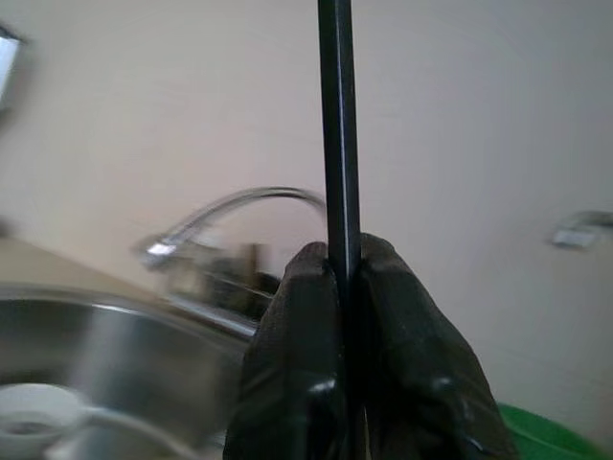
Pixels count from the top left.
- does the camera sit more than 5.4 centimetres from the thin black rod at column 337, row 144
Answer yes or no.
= yes
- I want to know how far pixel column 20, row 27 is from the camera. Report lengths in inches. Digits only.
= 35.5
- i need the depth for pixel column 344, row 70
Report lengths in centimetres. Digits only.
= 8.7
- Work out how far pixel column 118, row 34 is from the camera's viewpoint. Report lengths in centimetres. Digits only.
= 84.7
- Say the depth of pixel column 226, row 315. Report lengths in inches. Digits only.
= 24.7
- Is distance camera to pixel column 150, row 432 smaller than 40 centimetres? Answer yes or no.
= no
